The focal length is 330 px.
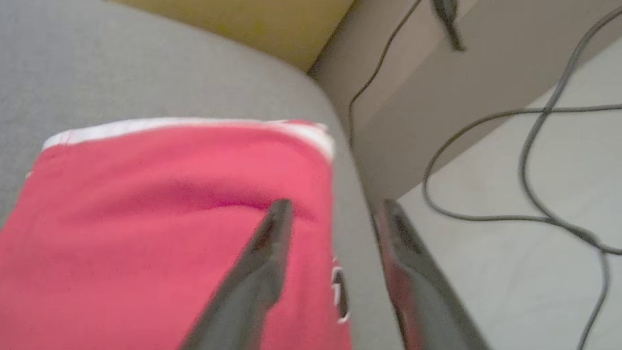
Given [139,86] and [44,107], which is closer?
[44,107]

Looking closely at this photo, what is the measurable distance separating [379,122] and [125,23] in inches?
13.68

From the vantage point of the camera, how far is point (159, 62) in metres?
0.32

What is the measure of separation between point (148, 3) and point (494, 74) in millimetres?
476

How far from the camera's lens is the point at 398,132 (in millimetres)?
546

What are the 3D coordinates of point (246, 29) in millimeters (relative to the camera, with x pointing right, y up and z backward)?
(-97, 219, -509)

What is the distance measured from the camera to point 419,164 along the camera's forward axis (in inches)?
24.22

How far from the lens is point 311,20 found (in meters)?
0.53

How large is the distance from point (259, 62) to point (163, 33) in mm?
106

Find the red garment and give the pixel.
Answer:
[136, 249]

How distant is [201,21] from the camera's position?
481 mm

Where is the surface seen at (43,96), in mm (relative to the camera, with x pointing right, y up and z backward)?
(-191, 56, -246)

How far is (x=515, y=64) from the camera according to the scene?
437mm

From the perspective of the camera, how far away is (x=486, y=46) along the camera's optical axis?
0.42 metres

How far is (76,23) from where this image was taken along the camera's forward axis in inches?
11.90

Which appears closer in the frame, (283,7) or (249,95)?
(249,95)

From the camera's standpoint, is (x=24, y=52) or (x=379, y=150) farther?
(x=379, y=150)

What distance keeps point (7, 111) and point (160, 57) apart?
5.32 inches
